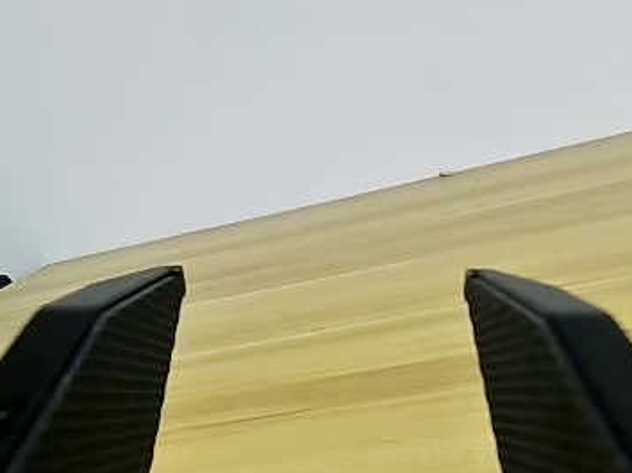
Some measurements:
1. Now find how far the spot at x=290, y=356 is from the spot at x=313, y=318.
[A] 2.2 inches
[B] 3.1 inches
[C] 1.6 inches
A
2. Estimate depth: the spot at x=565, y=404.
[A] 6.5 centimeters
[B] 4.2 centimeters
A
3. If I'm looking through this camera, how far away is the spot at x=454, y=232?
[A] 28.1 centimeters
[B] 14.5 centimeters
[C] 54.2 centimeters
C
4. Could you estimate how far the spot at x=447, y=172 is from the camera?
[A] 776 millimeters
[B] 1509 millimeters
A
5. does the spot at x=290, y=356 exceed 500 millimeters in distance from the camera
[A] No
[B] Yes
A
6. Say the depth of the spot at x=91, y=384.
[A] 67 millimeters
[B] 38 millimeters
A
